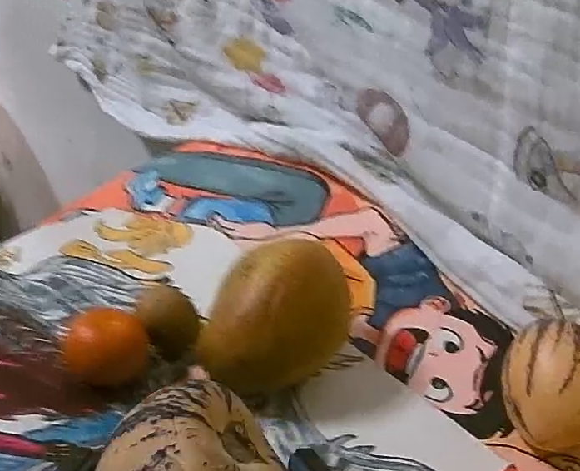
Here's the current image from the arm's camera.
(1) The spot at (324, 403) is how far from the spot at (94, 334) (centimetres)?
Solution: Roughly 9.7 centimetres in a straight line.
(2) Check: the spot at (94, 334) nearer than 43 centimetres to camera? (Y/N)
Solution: Y
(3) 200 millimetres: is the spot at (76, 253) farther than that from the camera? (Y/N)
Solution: Y
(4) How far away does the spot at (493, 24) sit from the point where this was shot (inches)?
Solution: 10.8 inches or so.
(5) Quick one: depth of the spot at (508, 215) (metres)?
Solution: Roughly 0.297 metres.
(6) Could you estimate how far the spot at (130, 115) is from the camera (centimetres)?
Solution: Approximately 50.6 centimetres.
